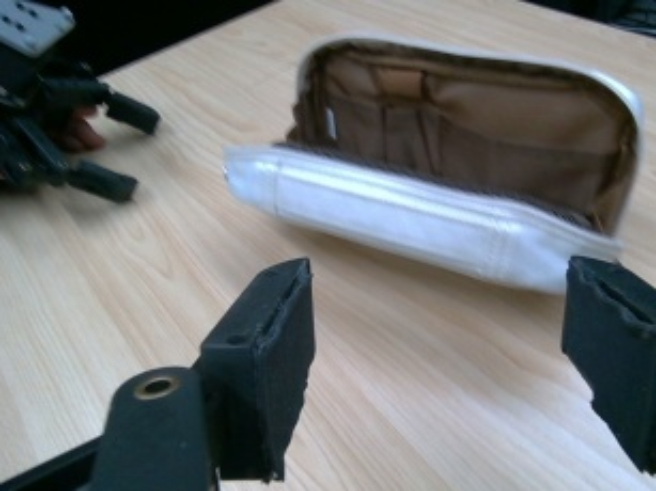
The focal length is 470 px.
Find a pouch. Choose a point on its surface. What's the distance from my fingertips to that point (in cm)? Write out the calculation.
Where the fingertips would meet: at (437, 291), depth: about 11.2 cm
Pouch: at (456, 154), depth: about 29.7 cm
Ahead = object depth - fingertip depth = 29.7 - 11.2 = 18.5 cm
Right of the fingertips: about 2.7 cm
Down from the fingertips: about -7.4 cm
Total distance = sqrt(ahead^2 + right^2 + down^2) = sqrt(18.5^2 + 2.7^2 + (-7.4)^2) = 20.1 cm
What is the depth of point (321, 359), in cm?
25.7
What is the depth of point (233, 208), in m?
0.342
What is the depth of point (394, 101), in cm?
29.0
